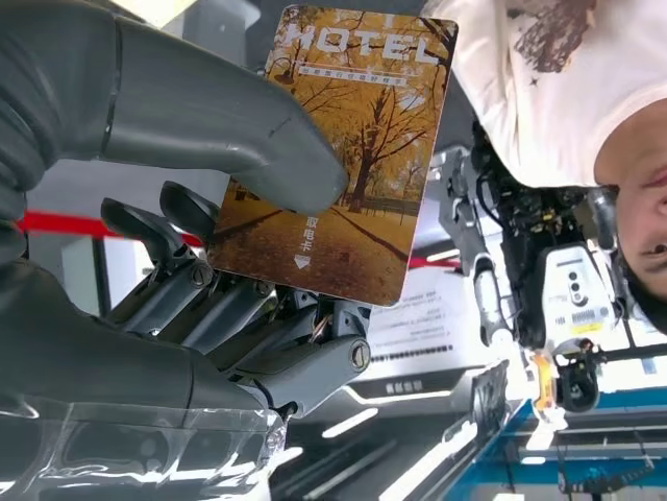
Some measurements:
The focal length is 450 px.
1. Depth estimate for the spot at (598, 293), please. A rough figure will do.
Approximately 168 cm.
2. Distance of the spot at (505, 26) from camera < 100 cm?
Yes.
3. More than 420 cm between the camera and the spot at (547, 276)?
No.
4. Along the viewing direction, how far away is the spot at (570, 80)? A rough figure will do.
Approximately 62 cm.
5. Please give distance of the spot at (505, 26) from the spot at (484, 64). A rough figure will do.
Approximately 6 cm.
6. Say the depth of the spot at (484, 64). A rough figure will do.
Approximately 68 cm.
